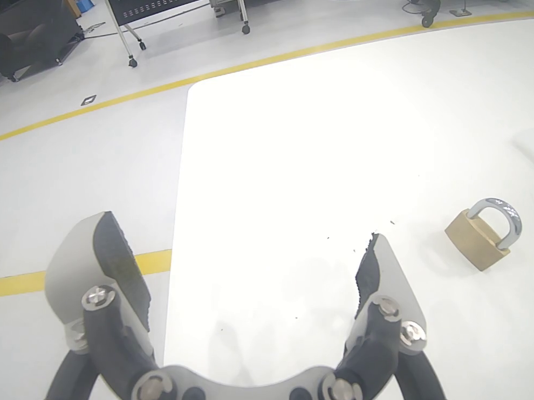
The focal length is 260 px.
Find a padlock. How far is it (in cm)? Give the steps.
Position in the image: (473, 238)
Opposite edges: (466, 209), (509, 252)
Span in pixels = √((509 − 466)² + (252 − 209)²) = 61 px
Real span ≈ 4.2 cm
Distance = focal length × real span / span in pixels = 260 × 4.2 / 61 = 17.9 cm
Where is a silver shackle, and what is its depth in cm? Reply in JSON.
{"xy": [512, 216], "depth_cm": 16.3}
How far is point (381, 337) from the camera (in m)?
0.074
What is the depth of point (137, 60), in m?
2.277
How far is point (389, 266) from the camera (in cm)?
10.1
